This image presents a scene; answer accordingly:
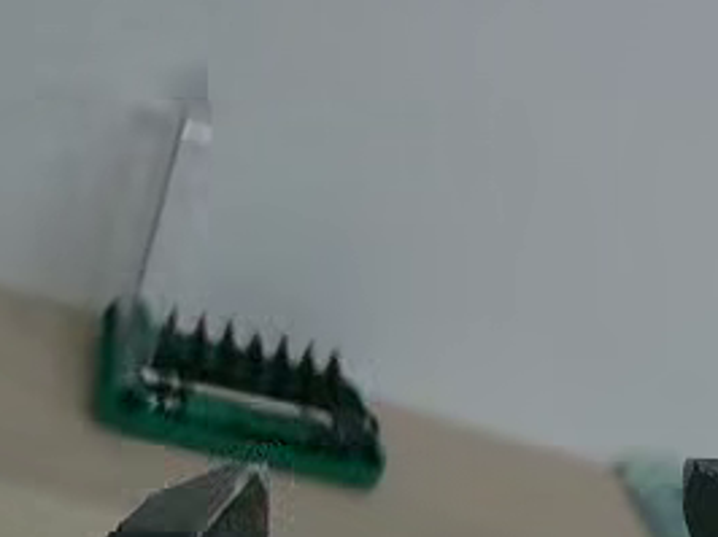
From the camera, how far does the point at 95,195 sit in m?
0.604

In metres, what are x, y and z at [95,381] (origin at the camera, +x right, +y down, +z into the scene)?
(-0.132, 0.058, 0.540)

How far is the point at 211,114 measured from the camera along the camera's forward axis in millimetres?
597

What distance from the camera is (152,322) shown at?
591 mm

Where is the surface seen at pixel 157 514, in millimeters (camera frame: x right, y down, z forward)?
(-15, 19, 81)

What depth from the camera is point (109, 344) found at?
56.6 centimetres

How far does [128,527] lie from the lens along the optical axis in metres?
0.078

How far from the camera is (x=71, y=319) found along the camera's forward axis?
0.606 metres

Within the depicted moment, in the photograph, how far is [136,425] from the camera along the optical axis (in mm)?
514

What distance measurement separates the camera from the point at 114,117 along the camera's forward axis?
59.2 cm

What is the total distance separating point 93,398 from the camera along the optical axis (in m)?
0.535
